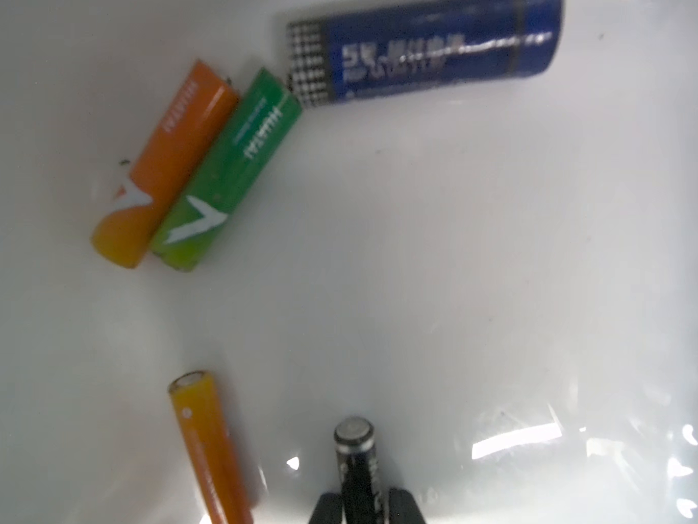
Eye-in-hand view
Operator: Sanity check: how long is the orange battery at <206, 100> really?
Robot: 0.042m.
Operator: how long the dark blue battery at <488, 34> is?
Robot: 0.048m.
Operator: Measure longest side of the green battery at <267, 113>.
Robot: 0.042m.
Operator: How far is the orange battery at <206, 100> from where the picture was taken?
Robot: 0.066m.
